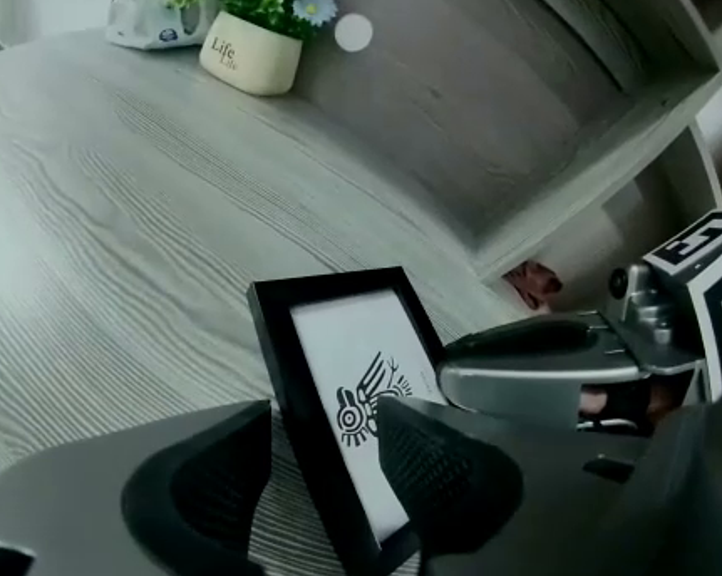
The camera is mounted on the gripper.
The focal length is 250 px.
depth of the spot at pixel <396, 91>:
10.9 inches.
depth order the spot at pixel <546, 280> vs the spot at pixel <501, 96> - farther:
The spot at pixel <546, 280>.
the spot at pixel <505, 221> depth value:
12.3 inches.
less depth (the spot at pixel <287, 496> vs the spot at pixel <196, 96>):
The spot at pixel <287, 496>.
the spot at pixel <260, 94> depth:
9.6 inches.
